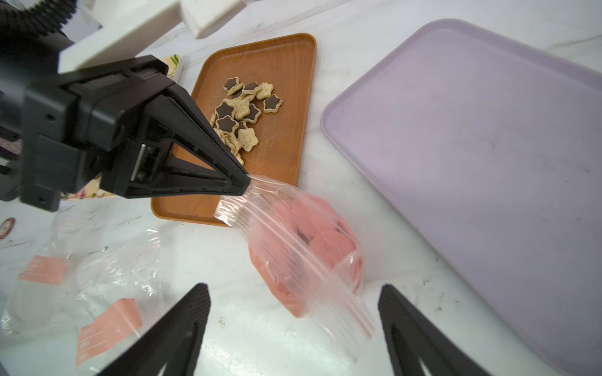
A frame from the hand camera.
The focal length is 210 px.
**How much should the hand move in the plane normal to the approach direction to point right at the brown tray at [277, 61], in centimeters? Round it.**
Left 3 centimeters; up 10 centimeters

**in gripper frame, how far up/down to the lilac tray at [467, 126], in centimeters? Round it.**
Up 4 centimeters

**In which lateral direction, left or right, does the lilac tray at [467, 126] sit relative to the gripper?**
Right

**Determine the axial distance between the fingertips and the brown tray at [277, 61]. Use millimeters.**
About 343 millimeters

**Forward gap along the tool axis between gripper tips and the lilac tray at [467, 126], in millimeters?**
About 165 millimeters

